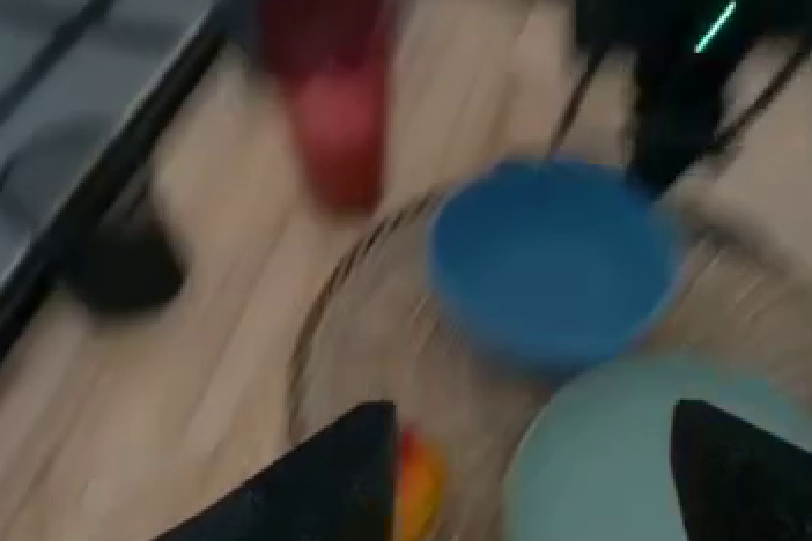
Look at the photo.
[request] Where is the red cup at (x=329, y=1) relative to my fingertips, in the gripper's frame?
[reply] You'd move 108 mm to the left, 78 mm up and 414 mm forward.
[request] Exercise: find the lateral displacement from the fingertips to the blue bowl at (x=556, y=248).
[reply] I'd say 40 mm to the right.
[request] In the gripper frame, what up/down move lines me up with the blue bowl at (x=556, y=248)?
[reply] Shift 81 mm down.
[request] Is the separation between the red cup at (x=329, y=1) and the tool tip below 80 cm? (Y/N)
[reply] Y
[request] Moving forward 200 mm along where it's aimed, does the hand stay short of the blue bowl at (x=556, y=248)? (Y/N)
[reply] Y
